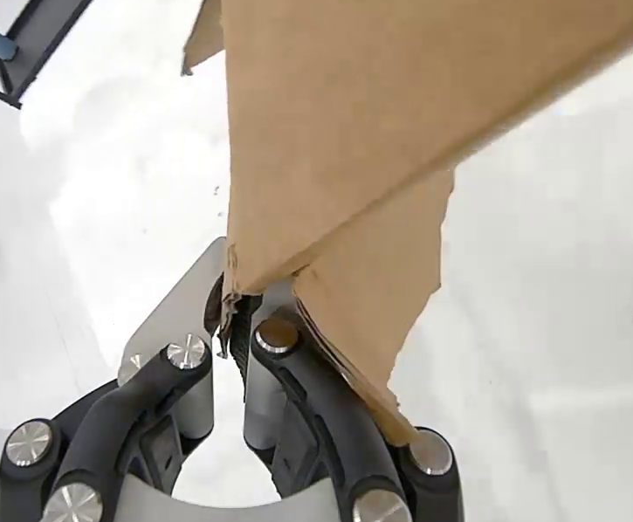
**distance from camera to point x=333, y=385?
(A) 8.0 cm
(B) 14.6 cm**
A

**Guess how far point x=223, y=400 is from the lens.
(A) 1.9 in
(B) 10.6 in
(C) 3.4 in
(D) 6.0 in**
B

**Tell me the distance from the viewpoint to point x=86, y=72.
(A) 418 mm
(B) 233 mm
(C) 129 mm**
A

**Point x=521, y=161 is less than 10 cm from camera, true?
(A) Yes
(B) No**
B

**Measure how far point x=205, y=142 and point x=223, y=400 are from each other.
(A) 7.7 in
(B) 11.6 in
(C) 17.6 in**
A

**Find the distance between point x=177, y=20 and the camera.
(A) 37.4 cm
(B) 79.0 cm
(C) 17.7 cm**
A

